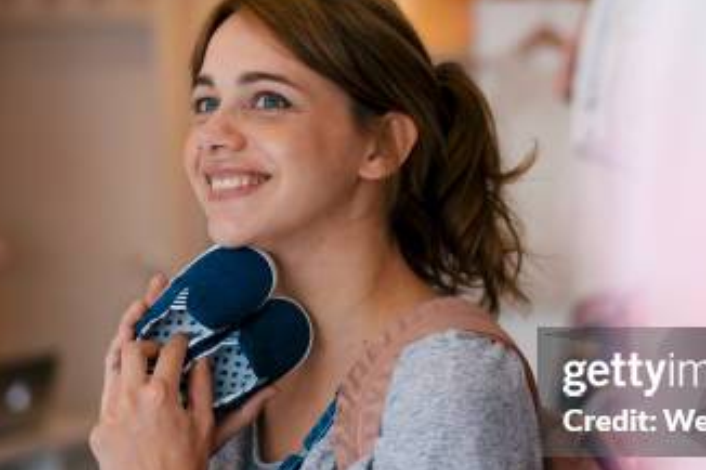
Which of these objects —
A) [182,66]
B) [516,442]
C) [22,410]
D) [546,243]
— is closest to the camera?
[516,442]

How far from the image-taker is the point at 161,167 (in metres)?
3.96

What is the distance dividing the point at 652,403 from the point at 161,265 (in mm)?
3048

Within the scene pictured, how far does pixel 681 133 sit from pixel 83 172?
133 inches

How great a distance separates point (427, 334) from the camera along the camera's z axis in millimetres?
883

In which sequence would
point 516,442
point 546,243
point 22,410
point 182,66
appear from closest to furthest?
1. point 516,442
2. point 546,243
3. point 22,410
4. point 182,66

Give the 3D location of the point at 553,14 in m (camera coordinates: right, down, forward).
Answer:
(0.31, -0.34, 2.24)

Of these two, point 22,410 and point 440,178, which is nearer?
point 440,178

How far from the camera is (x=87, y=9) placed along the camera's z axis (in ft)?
13.0

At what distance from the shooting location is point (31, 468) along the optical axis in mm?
2564

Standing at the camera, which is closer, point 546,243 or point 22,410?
point 546,243

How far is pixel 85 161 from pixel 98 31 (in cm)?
37

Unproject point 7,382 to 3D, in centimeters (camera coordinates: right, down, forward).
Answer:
(-60, 26, 257)

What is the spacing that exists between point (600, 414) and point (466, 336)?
0.30 ft

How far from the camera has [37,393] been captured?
2651 mm

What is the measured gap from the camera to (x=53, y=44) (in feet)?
13.4

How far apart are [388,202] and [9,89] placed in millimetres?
3335

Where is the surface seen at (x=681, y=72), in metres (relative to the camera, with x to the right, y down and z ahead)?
(0.20, -0.10, 0.89)

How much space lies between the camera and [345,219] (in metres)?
0.93

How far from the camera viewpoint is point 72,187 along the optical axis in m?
4.11

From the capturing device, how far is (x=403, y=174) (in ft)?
3.10

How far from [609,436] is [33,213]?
3.46 meters

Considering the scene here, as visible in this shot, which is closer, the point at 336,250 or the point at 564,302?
the point at 336,250
